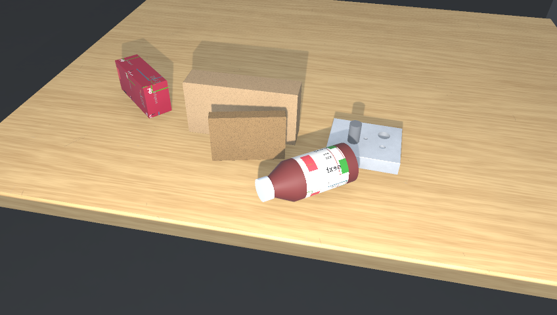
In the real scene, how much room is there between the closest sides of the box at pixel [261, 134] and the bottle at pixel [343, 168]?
4 cm
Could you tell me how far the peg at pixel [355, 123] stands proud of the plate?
3 cm
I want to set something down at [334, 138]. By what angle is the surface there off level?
0 deg
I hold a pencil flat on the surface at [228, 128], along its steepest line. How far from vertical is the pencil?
0 deg
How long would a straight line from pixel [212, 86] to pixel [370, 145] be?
24 cm
